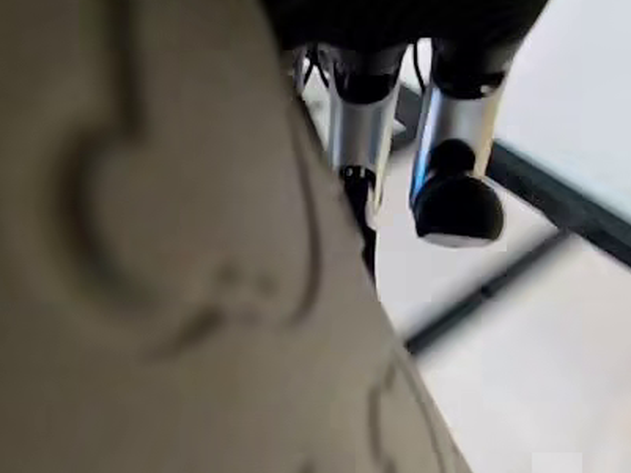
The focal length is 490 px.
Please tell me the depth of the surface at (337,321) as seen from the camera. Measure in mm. 53 millimetres
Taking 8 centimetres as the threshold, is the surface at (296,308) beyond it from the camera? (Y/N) N
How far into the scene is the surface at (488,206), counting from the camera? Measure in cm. 12.5 centimetres
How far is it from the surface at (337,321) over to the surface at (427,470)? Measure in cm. 2.5 centimetres
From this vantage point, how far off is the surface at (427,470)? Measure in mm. 62 millimetres
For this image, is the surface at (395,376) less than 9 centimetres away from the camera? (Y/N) Y
